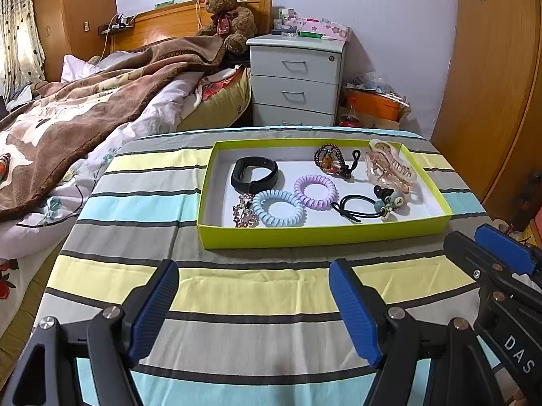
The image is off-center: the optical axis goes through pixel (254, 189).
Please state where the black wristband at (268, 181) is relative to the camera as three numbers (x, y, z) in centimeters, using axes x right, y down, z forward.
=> (1.8, -1.9, 28.1)
